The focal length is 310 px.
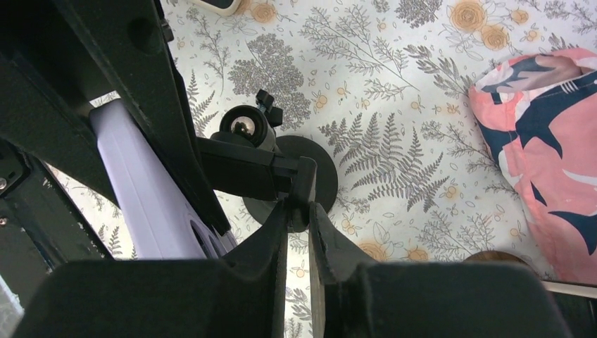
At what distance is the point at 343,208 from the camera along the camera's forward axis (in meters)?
0.35

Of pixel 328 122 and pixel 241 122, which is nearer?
pixel 241 122

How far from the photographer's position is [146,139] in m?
0.10

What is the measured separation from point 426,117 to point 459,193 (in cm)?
9.5

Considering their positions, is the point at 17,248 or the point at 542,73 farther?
the point at 17,248

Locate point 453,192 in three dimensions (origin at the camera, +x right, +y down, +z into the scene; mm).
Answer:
(172, 23, 342)

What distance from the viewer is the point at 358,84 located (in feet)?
1.21

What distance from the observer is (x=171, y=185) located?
8.8 cm

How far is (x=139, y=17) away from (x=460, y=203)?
35.0 cm

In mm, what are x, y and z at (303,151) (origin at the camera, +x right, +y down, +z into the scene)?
(3, -25, 351)

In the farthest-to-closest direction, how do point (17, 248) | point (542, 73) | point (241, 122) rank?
point (17, 248)
point (542, 73)
point (241, 122)

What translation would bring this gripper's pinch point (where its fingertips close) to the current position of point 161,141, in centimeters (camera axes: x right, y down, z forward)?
(-4.3, -2.8, -5.3)

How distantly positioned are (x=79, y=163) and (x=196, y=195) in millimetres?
37

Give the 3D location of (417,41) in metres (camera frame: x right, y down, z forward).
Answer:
(0.141, -0.159, 0.366)

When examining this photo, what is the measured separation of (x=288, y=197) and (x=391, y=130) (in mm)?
252

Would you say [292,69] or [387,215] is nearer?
[387,215]

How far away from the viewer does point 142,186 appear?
0.08 m

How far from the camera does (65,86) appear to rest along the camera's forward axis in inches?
3.41

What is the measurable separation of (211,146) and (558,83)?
35.3 cm

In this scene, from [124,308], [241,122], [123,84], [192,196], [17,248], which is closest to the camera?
[124,308]

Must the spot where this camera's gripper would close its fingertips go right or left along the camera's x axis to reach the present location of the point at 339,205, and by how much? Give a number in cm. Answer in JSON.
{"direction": "right", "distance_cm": 4.5}

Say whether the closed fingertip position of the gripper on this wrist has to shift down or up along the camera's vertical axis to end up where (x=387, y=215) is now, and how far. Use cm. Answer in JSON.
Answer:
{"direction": "down", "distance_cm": 3.1}

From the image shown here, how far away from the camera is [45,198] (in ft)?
1.30

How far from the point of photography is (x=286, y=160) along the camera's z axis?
142mm

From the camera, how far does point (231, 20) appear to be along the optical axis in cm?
39.7

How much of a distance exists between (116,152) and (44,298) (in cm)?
6.1

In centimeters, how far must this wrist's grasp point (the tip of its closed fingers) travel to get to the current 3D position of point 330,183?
19.5
